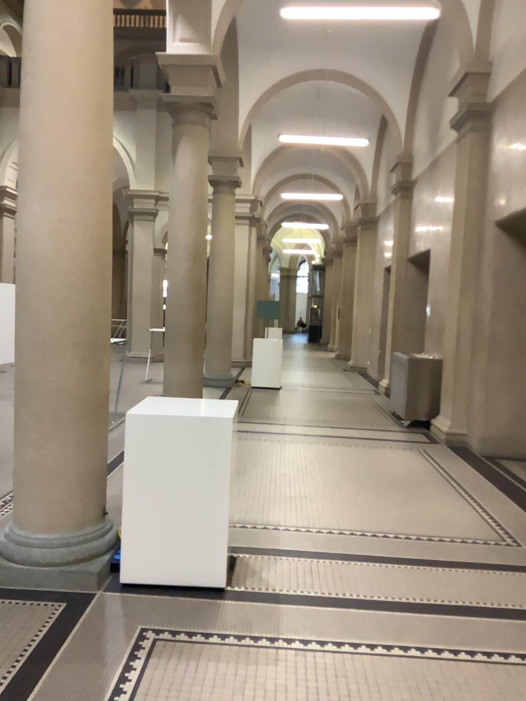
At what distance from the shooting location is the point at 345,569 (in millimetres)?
3594

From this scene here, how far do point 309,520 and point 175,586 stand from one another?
1429 mm

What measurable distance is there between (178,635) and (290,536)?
1.41 meters

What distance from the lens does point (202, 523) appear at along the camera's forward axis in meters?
3.24

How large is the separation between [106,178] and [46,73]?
2.01 ft

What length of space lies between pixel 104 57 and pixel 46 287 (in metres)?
1.33

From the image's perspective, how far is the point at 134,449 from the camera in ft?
10.7

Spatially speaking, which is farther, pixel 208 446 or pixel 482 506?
pixel 482 506

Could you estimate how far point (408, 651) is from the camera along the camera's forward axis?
277 cm

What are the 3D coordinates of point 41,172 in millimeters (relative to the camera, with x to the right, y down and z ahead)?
(-1212, -935, 3188)

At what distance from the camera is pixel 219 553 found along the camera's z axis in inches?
127

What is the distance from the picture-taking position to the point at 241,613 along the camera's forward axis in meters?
3.02

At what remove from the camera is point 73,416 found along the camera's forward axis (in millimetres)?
3309

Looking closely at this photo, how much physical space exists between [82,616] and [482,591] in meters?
2.22

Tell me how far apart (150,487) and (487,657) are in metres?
1.89

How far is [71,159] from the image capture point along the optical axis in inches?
127

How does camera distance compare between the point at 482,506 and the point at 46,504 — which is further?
the point at 482,506

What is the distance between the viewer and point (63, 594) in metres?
3.16

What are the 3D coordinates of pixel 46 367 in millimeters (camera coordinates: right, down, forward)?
(-1208, 135, 3260)

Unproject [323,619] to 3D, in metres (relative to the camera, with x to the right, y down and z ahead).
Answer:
(0.32, 1.43, 3.01)
